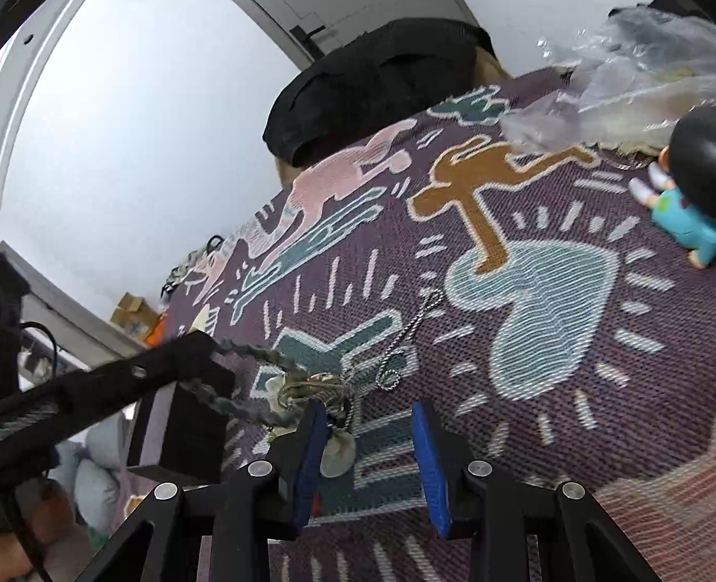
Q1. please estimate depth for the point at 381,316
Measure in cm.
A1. 22.6

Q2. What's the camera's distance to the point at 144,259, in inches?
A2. 76.6

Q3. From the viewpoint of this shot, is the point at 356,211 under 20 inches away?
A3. yes

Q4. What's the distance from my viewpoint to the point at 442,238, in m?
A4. 0.237

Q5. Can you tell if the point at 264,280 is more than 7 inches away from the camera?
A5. yes

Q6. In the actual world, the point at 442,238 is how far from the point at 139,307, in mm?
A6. 2646

